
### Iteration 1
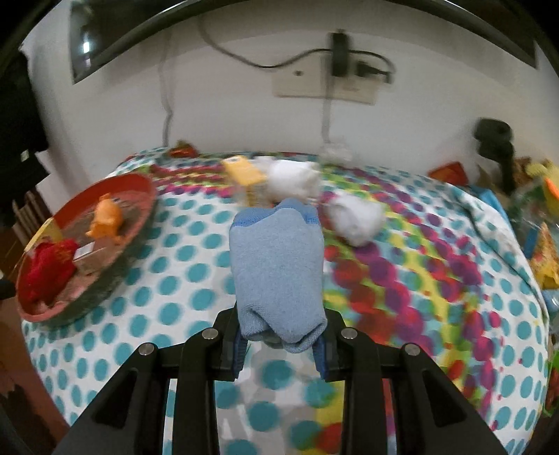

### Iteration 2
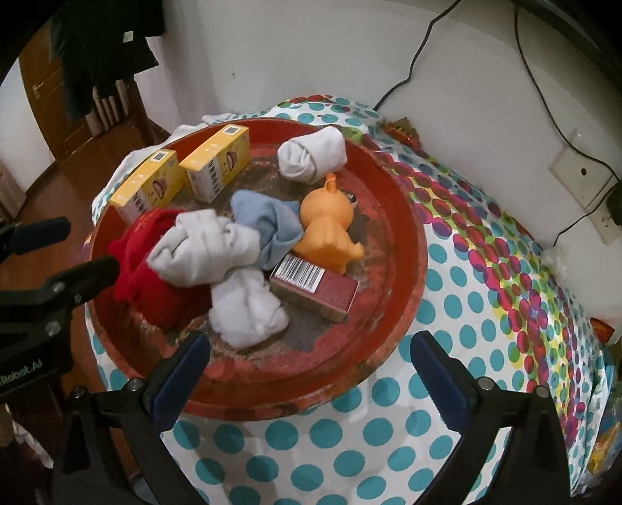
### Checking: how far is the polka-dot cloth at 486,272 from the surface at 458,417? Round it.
The actual distance between the polka-dot cloth at 486,272 and the surface at 458,417 is close to 0.23 meters.

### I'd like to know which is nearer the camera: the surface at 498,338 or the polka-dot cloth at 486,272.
In the comparison between the surface at 498,338 and the polka-dot cloth at 486,272, the closer to the camera is the surface at 498,338.

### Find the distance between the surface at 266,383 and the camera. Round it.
Measured from the camera, the surface at 266,383 is 0.16 meters away.

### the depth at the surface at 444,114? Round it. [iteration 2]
The surface at 444,114 lies at roughly 0.27 meters from the camera.

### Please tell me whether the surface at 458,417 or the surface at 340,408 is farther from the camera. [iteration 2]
Depth comparison of the surface at 458,417 and the surface at 340,408: the farther is the surface at 340,408.

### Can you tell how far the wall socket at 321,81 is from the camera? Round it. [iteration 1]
From where the picture was taken, the wall socket at 321,81 is about 0.28 meters away.

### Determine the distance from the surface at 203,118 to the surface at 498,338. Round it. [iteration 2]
Measured point to point, the surface at 203,118 and the surface at 498,338 are 0.84 meters apart.

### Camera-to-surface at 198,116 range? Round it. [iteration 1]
The depth at the surface at 198,116 is 0.38 meters.

